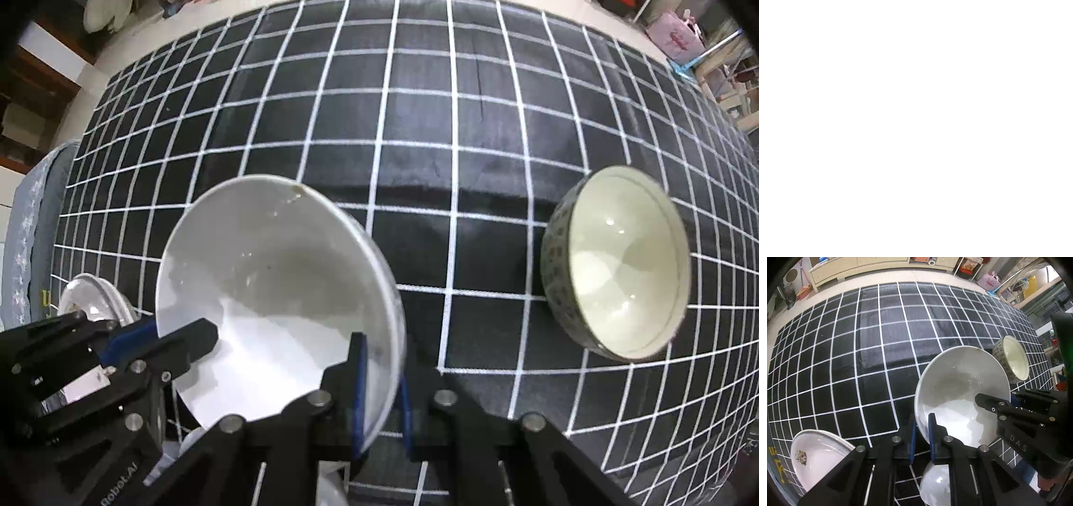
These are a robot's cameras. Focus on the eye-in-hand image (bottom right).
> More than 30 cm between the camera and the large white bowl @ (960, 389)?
No
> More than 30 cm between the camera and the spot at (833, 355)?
No
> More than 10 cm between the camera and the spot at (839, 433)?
Yes
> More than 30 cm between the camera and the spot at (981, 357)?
No
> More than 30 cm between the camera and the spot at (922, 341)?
No
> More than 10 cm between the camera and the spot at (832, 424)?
Yes
